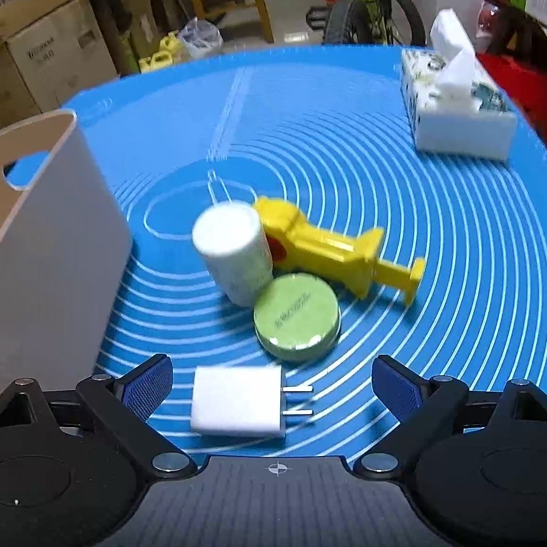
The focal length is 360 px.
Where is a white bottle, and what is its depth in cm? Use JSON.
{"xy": [234, 250], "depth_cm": 17.2}
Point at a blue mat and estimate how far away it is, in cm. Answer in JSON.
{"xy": [493, 278], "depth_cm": 20.5}
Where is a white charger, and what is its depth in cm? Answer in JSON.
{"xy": [238, 403], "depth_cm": 16.4}
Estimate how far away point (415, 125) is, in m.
0.267
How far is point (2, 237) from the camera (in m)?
0.119
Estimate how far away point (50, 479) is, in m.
0.044
